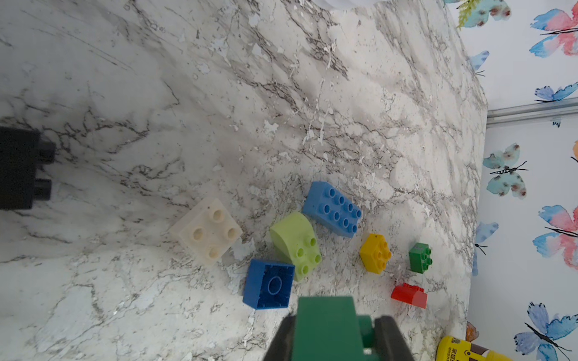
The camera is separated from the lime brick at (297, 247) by 24 cm.
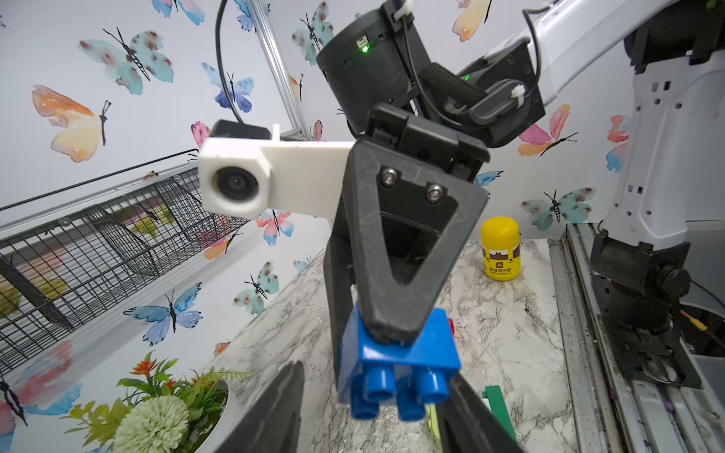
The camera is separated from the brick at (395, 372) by 7 cm.
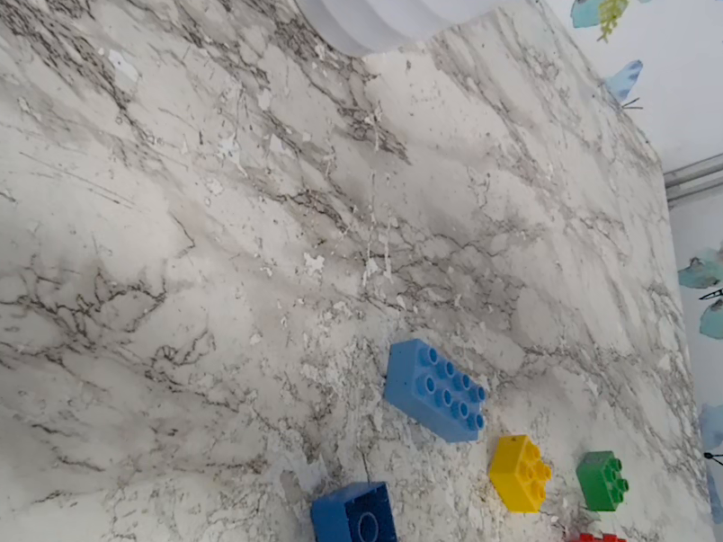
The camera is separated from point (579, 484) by 49 cm.
